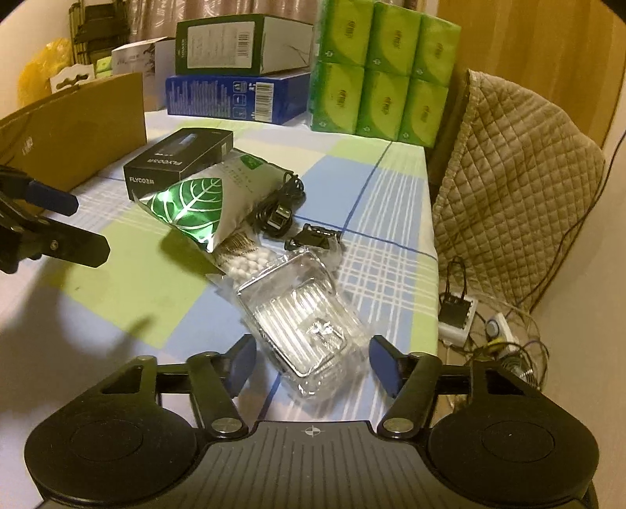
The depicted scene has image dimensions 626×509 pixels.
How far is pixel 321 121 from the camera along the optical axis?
1.535ft

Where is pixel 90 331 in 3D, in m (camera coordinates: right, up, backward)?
(-0.154, -0.042, -0.157)

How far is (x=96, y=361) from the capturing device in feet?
0.468

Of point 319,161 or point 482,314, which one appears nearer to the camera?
point 319,161

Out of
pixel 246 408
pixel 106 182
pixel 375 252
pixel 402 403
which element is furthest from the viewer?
pixel 106 182

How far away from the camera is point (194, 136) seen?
0.306 m

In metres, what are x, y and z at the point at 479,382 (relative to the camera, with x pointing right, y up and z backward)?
(0.048, -0.032, -0.069)

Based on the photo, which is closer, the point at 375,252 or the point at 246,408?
the point at 246,408

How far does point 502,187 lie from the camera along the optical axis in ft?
1.716

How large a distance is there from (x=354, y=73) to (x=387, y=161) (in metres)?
0.170

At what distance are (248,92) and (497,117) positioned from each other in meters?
0.498

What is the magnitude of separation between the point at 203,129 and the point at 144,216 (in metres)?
0.146

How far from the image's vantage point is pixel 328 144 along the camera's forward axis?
436mm

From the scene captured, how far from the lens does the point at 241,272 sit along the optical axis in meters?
0.184

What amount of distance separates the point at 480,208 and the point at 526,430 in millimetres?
638

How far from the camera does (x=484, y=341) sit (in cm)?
56.9

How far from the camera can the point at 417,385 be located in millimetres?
74
